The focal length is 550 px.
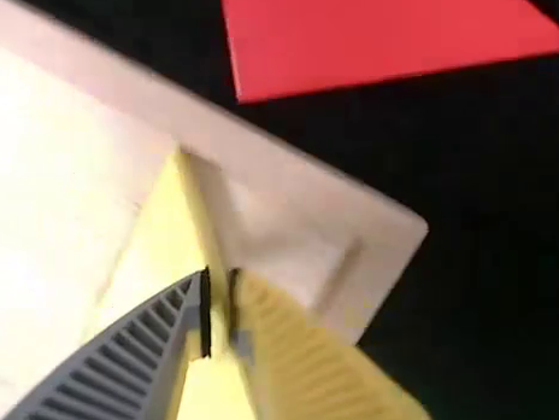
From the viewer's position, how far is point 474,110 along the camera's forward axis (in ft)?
0.411

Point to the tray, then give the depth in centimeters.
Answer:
(280, 185), 12.6 centimeters

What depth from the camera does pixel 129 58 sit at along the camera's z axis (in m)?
0.123

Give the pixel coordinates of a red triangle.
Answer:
(357,0)

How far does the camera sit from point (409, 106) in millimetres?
125

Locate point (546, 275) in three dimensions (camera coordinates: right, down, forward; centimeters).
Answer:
(6.2, 1.5, 13.5)

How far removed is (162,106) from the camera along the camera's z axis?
0.400 ft

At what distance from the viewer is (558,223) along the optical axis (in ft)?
0.432

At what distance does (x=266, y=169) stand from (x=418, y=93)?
1.48 inches

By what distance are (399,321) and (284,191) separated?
0.044m

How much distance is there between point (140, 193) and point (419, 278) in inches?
2.79

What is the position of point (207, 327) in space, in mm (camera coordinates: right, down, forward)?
(-16, 26, 120)

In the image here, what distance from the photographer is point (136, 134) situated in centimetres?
12.8

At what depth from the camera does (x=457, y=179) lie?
129 mm

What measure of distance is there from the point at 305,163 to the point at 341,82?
19 millimetres

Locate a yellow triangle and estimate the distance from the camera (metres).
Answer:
(180, 217), 0.128 metres

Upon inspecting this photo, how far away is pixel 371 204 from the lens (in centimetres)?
12.6
